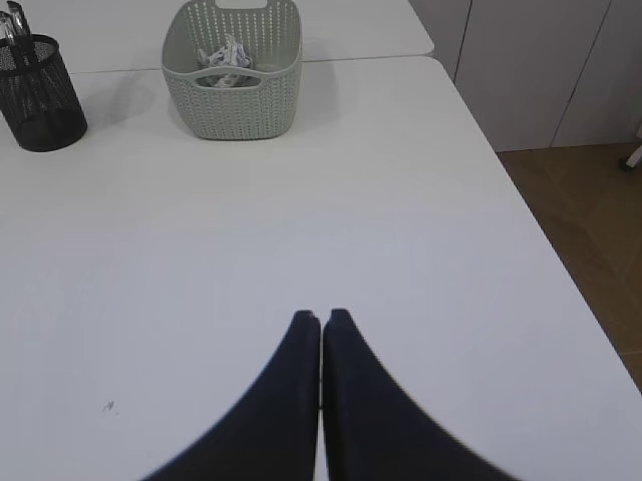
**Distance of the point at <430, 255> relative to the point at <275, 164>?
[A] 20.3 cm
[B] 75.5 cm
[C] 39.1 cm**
[A]

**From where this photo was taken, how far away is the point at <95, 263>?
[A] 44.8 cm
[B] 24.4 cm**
[A]

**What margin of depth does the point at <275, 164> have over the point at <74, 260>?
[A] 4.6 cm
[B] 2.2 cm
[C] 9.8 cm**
[C]

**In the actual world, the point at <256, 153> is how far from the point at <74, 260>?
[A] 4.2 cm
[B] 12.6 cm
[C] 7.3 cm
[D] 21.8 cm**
[D]

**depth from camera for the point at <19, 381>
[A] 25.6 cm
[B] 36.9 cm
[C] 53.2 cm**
[B]

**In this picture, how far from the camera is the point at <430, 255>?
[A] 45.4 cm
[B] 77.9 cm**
[A]

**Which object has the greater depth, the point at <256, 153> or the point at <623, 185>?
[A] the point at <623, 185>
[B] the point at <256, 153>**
[A]

